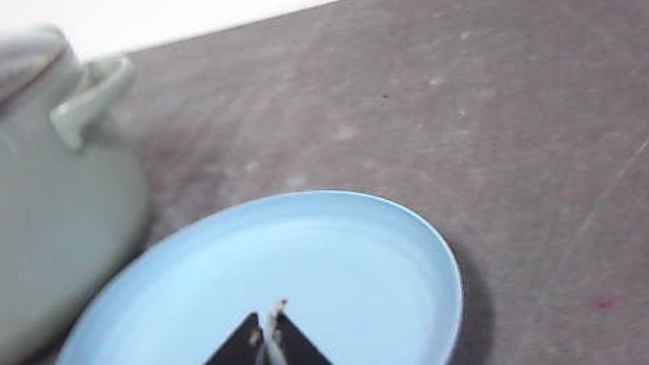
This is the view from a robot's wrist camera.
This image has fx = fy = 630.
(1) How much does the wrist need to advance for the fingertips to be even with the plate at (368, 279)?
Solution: 174 millimeters.
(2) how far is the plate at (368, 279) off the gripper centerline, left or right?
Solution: Right by 53 millimeters.
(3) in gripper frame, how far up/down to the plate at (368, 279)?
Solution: Down by 80 millimeters.
